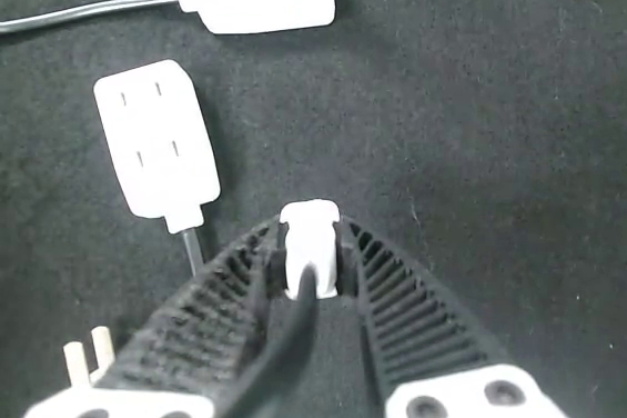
The outlet block or the small white plug, farther from camera? Return JSON. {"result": "outlet block"}
Give the true size of the outlet block along its longest axis. Use cm. Return JSON. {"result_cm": 5.6}
Width of the outlet block please. Use cm. Return JSON. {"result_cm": 3.1}
